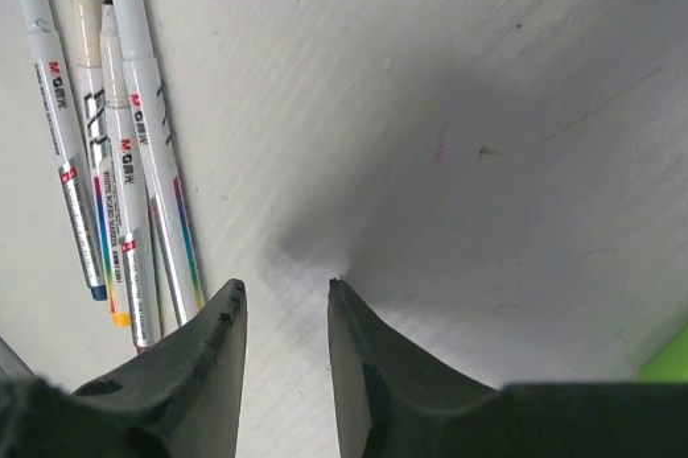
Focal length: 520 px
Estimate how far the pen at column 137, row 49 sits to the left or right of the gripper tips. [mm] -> 43mm to the left
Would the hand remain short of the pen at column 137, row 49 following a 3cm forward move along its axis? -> Yes
